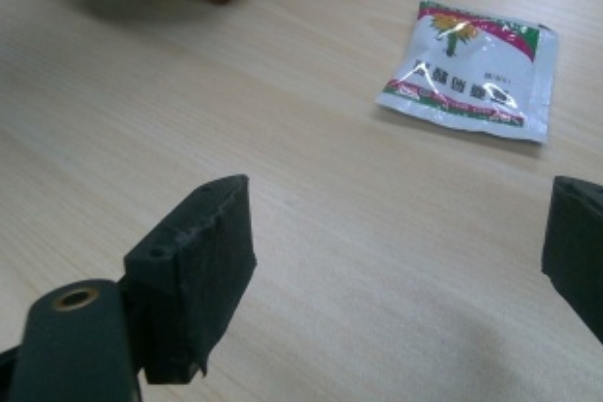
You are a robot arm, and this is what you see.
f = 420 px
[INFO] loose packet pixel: 472,68
